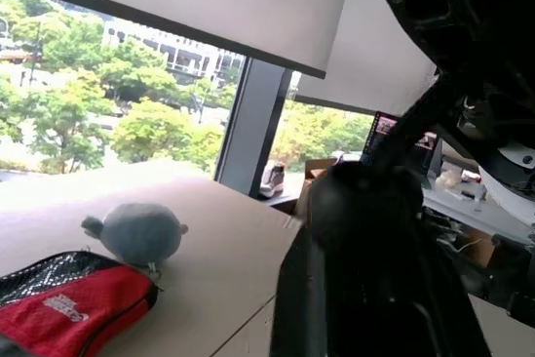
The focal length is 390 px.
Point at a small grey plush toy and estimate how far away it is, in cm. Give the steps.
Pixel: (137, 232)
Endpoints: (112, 210), (170, 255)
Size in pixels = √((170 - 112)² + (255 - 210)²) = 73 px
Actual size ≈ 7.7 cm
Distance from the camera = focal length × actual size / size in pixels = 390 × 7.7 / 73 = 41.1 cm
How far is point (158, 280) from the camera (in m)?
0.392
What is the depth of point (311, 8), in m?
1.004
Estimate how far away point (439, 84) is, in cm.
8.2
